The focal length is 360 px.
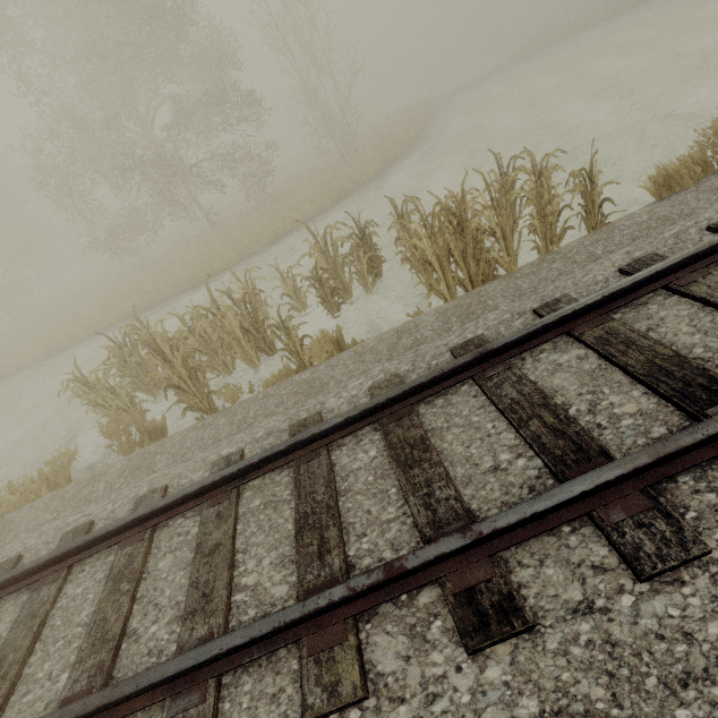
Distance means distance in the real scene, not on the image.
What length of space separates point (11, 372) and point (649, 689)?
2331 centimetres

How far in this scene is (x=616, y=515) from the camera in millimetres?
2140

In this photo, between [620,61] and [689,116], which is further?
[620,61]

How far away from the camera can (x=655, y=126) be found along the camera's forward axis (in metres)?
9.08

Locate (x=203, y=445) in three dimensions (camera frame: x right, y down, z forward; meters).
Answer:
(-2.08, 1.16, 4.85)

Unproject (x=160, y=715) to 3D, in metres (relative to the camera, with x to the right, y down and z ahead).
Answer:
(-1.30, 2.33, 2.37)

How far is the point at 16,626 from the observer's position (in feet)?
11.2

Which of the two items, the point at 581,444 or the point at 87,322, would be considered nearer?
the point at 581,444

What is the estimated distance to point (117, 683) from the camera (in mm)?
2406

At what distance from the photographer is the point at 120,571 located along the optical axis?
11.2 ft

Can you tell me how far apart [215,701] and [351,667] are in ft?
3.07

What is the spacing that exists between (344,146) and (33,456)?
23.1 meters

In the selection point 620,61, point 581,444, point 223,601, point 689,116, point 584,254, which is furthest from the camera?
point 620,61

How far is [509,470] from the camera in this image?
106 inches

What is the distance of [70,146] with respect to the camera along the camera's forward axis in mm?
18410

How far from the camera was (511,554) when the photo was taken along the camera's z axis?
227 cm

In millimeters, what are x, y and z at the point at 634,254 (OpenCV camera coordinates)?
(3080, -1169, 4047)

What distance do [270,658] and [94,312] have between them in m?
19.9

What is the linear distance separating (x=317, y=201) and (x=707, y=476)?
17173 millimetres

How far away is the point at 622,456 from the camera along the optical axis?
7.30 ft

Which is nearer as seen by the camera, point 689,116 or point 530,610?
point 530,610

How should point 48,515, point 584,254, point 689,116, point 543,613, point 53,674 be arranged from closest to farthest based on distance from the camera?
point 543,613
point 53,674
point 584,254
point 48,515
point 689,116
